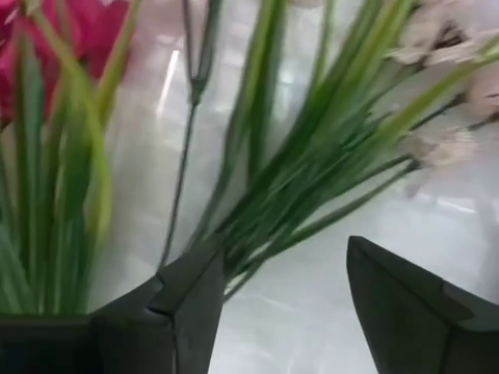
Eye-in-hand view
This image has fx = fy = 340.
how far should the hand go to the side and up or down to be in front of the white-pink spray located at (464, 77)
Right 69 mm, then up 51 mm.
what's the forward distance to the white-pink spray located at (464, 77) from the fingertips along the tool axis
Around 39 mm.
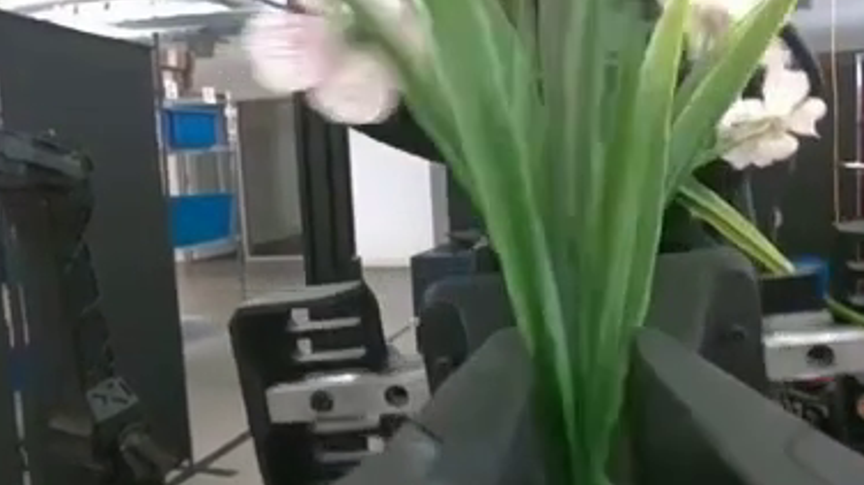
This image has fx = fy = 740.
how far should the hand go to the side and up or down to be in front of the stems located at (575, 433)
Left 2 mm, then down 7 mm.
